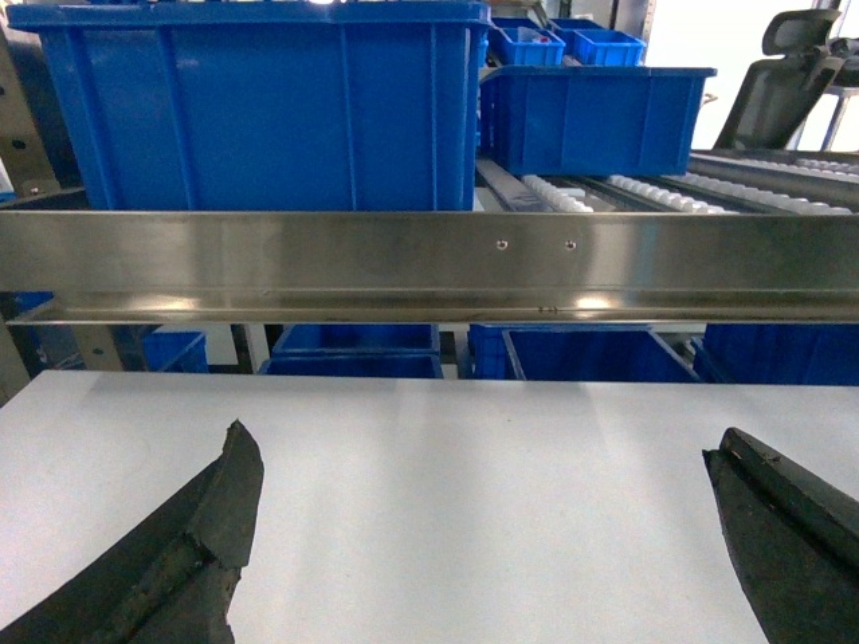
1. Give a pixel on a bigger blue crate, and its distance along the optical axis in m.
(262, 109), 0.42 m
